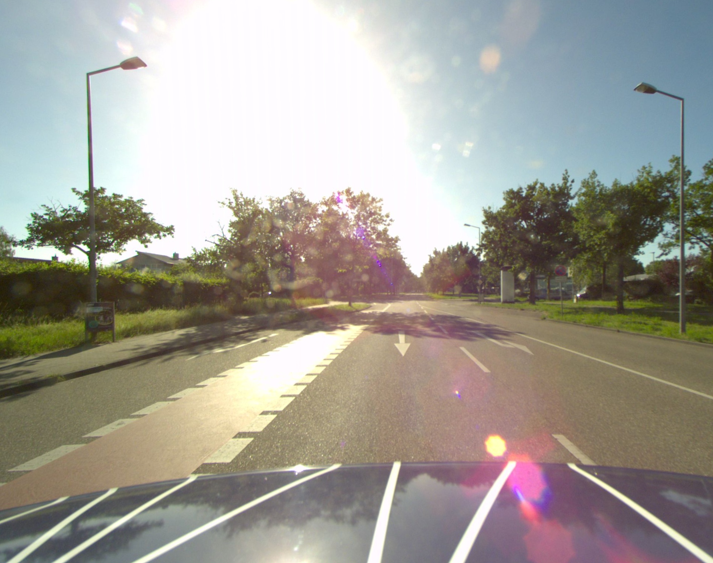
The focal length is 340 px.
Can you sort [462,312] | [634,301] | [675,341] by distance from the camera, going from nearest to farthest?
1. [675,341]
2. [462,312]
3. [634,301]

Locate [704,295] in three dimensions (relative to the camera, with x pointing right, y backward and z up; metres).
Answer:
(24.59, -20.96, -0.92)

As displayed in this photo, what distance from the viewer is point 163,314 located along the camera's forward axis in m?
17.9

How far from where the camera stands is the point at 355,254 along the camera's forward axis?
2887cm

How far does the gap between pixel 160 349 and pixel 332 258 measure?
55.7ft

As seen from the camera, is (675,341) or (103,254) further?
(103,254)

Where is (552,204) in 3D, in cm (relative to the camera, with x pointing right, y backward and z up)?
(1528, -2462, 592)

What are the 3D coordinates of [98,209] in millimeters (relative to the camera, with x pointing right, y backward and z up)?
(-8898, -13344, 2519)

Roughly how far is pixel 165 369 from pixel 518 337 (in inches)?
429

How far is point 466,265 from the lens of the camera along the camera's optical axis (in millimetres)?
59449

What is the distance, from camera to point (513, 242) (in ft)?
81.8

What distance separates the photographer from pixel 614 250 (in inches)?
648

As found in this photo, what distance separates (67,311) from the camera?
1672 cm

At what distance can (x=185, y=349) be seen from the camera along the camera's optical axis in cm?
1103

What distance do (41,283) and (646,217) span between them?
90.1 feet

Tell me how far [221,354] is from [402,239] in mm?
23514

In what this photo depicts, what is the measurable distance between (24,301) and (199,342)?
10.4 meters

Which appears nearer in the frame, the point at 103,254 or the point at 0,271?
the point at 103,254

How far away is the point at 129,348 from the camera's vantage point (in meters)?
11.1

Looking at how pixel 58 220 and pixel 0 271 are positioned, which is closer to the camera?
pixel 58 220

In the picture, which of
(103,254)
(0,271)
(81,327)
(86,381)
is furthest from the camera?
(0,271)

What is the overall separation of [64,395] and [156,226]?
33.4 feet

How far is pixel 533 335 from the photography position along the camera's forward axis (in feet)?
40.3
